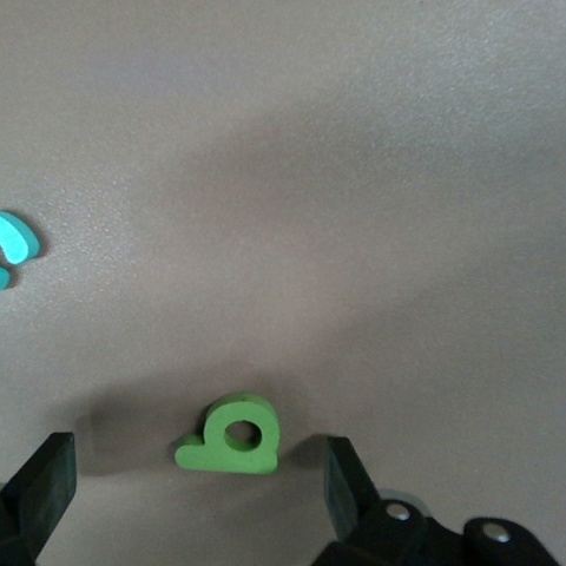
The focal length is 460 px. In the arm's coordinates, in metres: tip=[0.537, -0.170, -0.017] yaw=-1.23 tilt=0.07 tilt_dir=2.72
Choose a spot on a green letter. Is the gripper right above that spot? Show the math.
Green letter: pixel (231, 438)
Where the gripper would land: (200, 461)
Offset right in the image ~ 0.013 m
Offset up in the image ~ 0.015 m
Image right, in the arm's axes = (cos(yaw), sin(yaw)) = (cos(-1.23), sin(-1.23)) = (0.334, -0.942)
Image up, in the arm's axes = (-sin(yaw), cos(yaw)) = (0.942, 0.334)
Move = offset right * image right + offset up * image up = 0.013 * (0.334, -0.942) + 0.015 * (0.942, 0.334) = (0.018, -0.007) m
Target = tip + move = (0.537, -0.170) + (0.018, -0.007) = (0.555, -0.177) m
Distance to move = sqrt(0.018**2 + (-0.007)**2) = 0.019 m
Lined up (within 0.02 m)? 0.019 < 0.02, so yes
